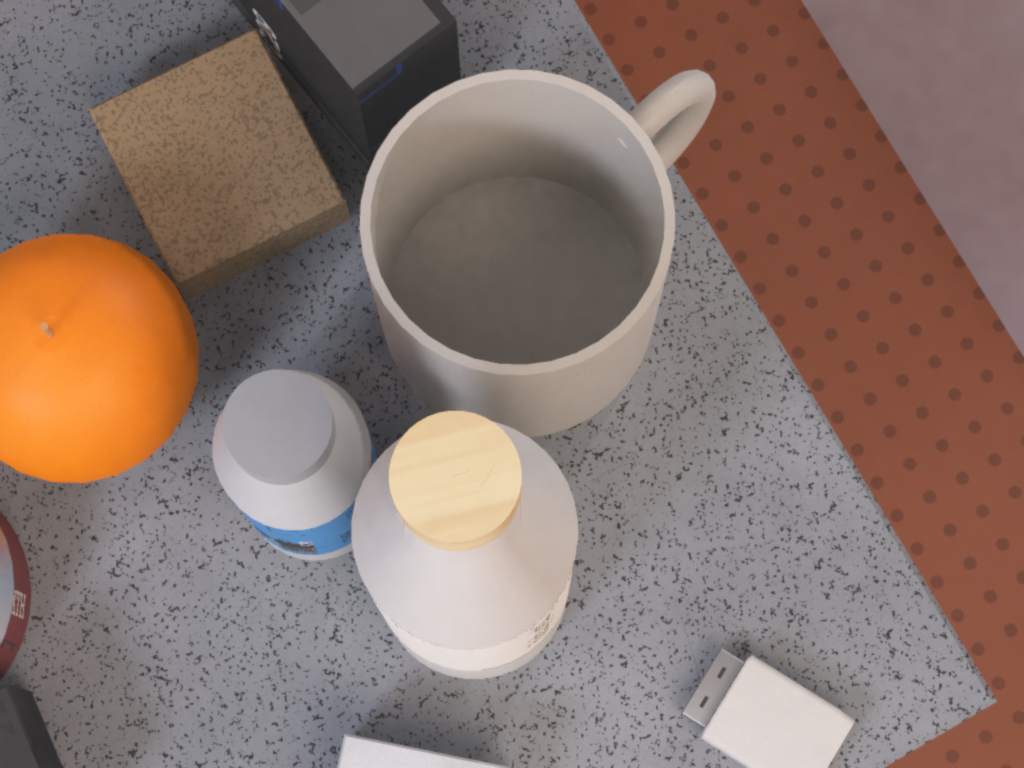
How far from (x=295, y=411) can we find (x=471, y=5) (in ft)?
0.69

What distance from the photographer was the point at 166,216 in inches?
29.78

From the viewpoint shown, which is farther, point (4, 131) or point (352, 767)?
point (4, 131)

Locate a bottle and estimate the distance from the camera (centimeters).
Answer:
(294,460), 63.9 centimeters

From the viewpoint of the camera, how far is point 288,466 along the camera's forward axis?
639mm

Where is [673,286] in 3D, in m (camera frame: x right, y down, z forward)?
(0.053, -0.032, 0.777)

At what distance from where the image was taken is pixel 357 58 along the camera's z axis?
27.45 inches

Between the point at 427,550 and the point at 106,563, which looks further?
the point at 106,563

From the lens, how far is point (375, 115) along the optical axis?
72.5 centimetres

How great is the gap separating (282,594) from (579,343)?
12.6 centimetres

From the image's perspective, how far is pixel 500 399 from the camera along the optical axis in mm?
702

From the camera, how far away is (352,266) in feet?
2.56

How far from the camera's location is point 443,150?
72.8cm

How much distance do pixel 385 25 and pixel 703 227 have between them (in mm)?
141

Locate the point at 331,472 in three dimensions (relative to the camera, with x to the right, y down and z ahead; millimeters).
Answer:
(-51, 25, 661)

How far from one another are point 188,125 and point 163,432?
0.10 m

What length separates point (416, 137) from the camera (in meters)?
0.69

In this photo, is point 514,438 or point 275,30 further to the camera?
point 275,30
